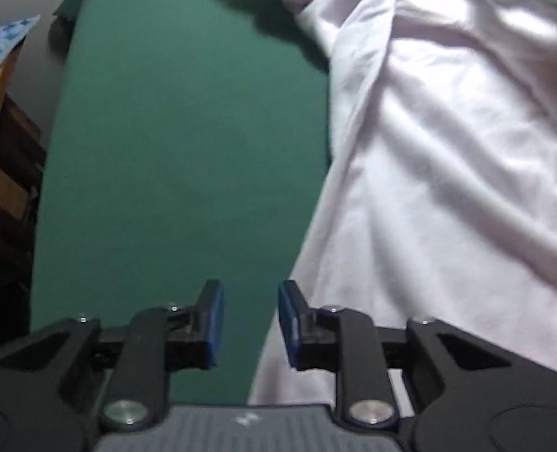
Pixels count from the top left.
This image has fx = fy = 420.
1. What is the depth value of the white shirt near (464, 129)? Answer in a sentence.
Looking through the camera, the white shirt near (464, 129) is about 243 millimetres away.
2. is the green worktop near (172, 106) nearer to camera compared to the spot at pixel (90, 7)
Yep.
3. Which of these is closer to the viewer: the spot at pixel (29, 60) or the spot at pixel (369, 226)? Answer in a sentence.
From the camera's viewpoint, the closer of the spot at pixel (29, 60) and the spot at pixel (369, 226) is the spot at pixel (369, 226).
